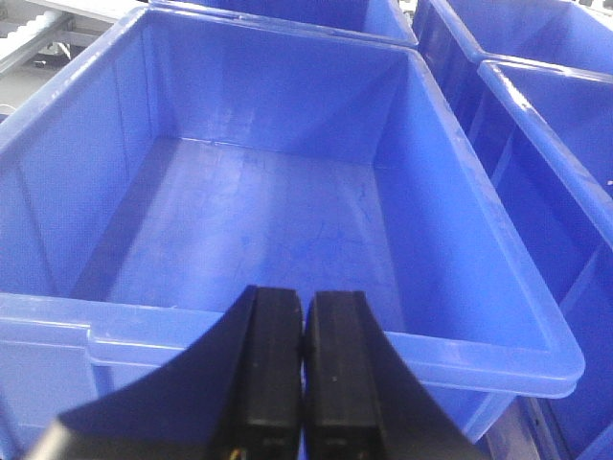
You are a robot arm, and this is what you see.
Is the point at (65, 324) or is the point at (193, 220) the farther one from the camera?
Answer:
That would be the point at (193, 220).
Checking: how far is the point at (272, 356) from my camera right now? Round it.
Answer:
Roughly 9 cm from the viewpoint.
Camera-wise, the point at (530, 38) or the point at (369, 59), which is closer?
Answer:
The point at (369, 59) is nearer.
Range to the point at (485, 126)? Round it.
Answer:
That's 59 cm.
How far is the point at (76, 96) from me, looking through this camera? Round it.
Answer:
I'd say 40 cm.
